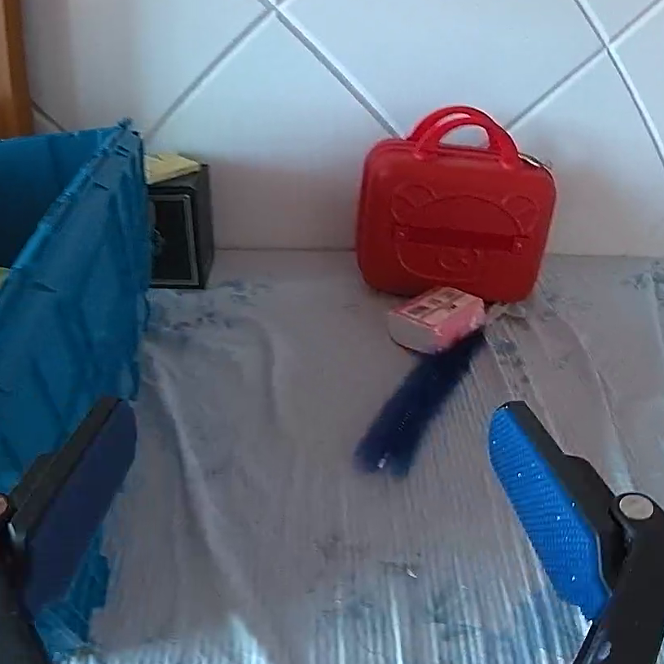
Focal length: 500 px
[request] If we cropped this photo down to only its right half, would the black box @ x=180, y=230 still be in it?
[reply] No.
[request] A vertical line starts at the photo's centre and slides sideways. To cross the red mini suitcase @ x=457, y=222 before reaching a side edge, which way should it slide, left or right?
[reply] Right.
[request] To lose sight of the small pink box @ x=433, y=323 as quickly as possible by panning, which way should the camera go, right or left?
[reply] Left.
